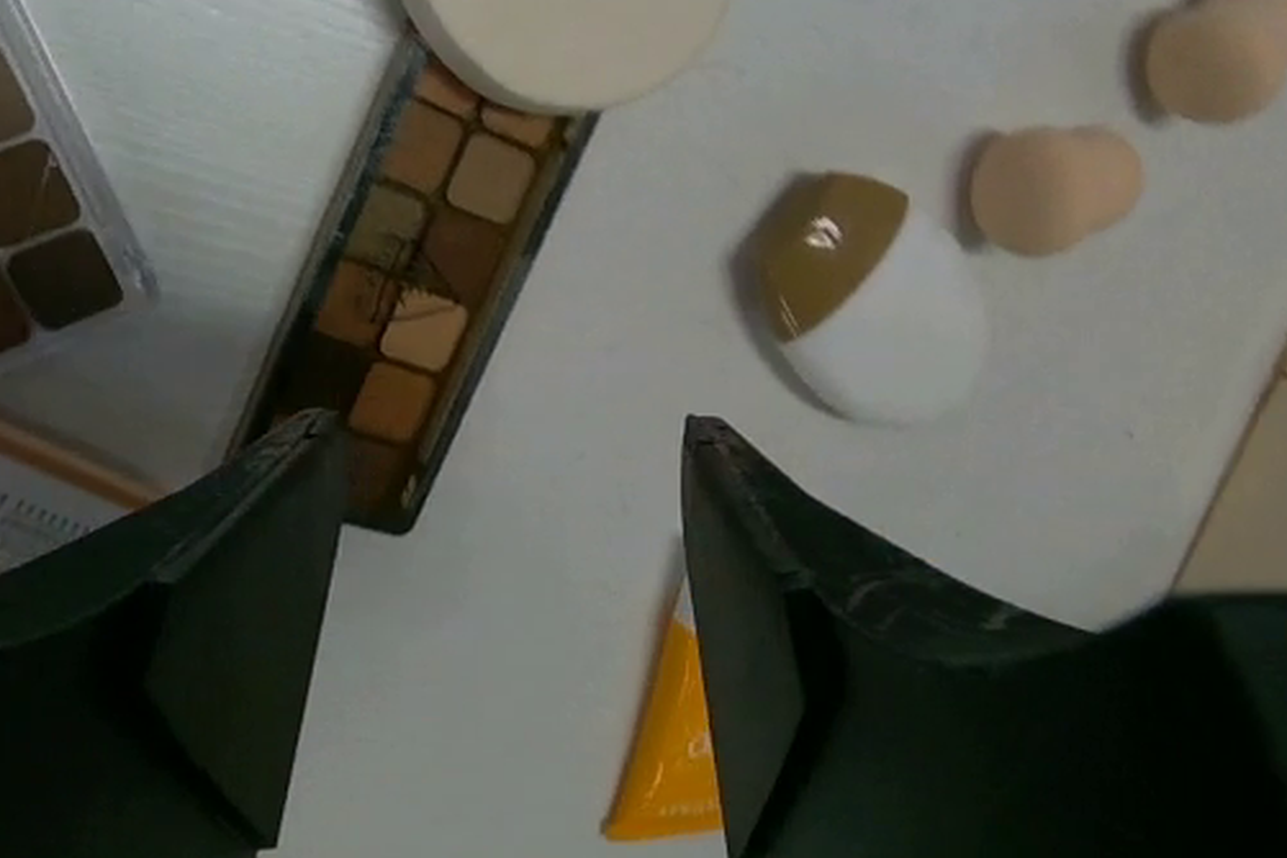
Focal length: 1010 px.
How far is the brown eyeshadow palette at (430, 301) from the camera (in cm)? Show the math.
True size ≈ 5.3 cm
Edges: (314, 250), (499, 332)
Size in pixels = √((499 - 314)² + (332 - 250)²) = 202 px
Depth = focal length · true size / size in pixels = 1010 · 5.3 / 202 = 26.5 cm
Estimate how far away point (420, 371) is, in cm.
26.0
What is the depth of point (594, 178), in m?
0.27
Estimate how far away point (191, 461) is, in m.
0.25
